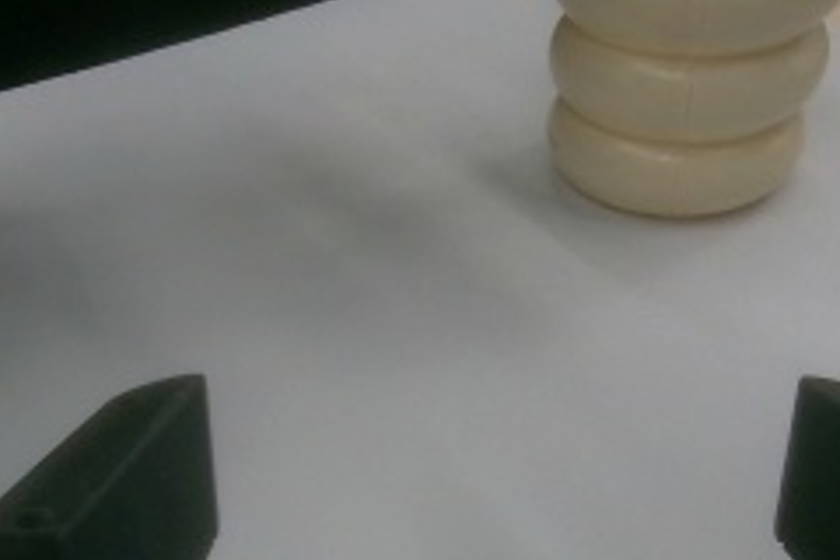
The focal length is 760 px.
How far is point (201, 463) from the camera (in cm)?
9.8
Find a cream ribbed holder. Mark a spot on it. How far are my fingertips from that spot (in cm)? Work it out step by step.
Where the fingertips would meet: at (486, 408), depth ~ 11.2 cm
Cream ribbed holder: at (691, 40), depth ~ 24.8 cm
Ahead = object depth - fingertip depth = 24.8 - 11.2 = 13.6 cm
Right of the fingertips ~ 7.8 cm
Down from the fingertips ~ -11.3 cm
Total distance = sqrt(ahead**2 + right**2 + down**2) = sqrt(13.6**2 + 7.8**2 + (-11.3)**2) = 19.3 cm
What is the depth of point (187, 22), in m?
0.530
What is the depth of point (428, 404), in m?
0.243
